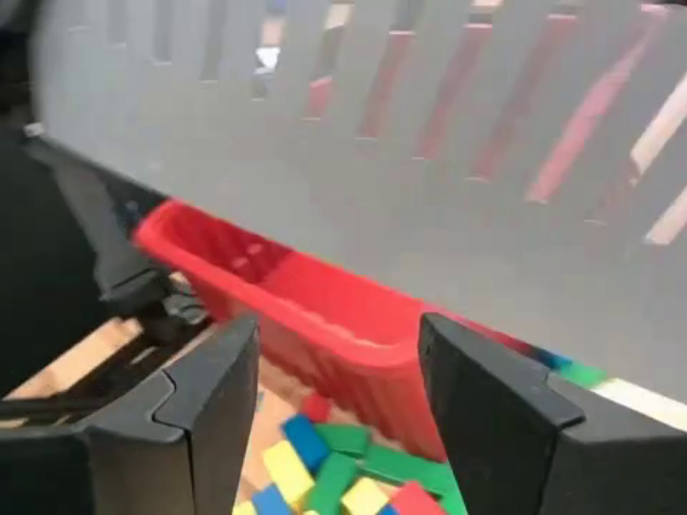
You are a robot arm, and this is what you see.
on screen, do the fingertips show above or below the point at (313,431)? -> above
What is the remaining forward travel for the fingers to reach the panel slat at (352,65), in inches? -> 4.1 inches
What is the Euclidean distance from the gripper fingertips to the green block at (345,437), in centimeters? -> 42.2 centimeters
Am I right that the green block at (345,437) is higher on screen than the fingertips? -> no
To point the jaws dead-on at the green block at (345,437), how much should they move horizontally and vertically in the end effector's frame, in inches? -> 1.3 inches to the right / 11.7 inches down
